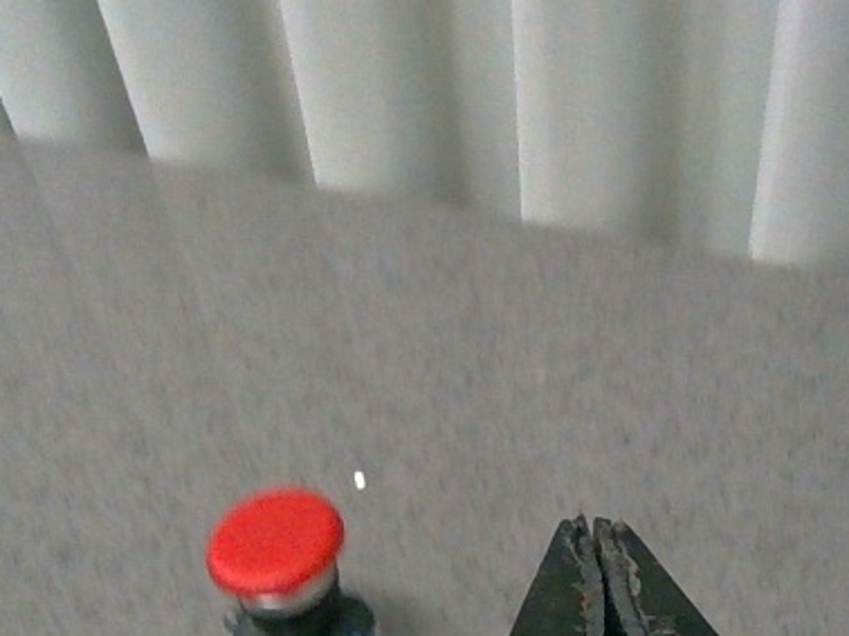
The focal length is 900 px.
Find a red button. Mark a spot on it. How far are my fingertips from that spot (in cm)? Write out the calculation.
Where the fingertips would meet: pixel (558, 548), depth ≈ 10.0 cm
Red button: pixel (279, 538), depth ≈ 24.7 cm
Ahead = object depth - fingertip depth = 24.7 - 10.0 = 14.7 cm
Right of the fingertips ≈ -6.6 cm
Down from the fingertips ≈ 3.0 cm
Straight-line distance = √(ahead² + right² + down²) = √(14.7² + (-6.6)² + 3.0²) = 16.4 cm
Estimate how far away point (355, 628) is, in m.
0.270
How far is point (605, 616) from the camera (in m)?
0.080
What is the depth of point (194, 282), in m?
0.527
